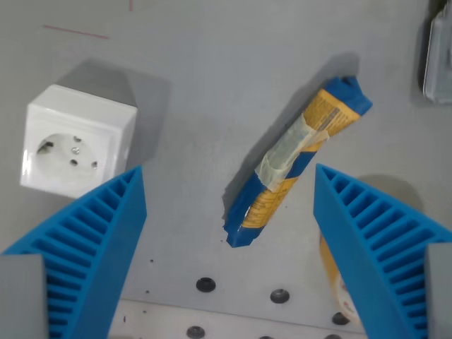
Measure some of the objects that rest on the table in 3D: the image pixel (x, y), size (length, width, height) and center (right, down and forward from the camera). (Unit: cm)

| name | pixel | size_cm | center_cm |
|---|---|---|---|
| white power socket | [75, 141] | [6.3, 6.1, 5.1] | [-10.2, -1.9, 30.8] |

